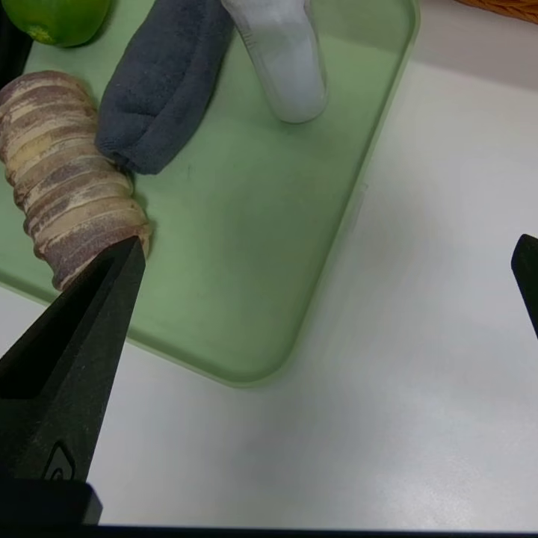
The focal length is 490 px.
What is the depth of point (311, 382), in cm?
28.4
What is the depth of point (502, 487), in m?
0.259
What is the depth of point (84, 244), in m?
0.275
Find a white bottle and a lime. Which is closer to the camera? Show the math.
White bottle: pixel (272, 36), depth ≈ 21.7 cm
Lime: pixel (60, 23), depth ≈ 30.4 cm
Depths: 21.7 < 30.4
Closer to the camera: white bottle
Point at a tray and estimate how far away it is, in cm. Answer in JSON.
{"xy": [249, 202], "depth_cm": 30.5}
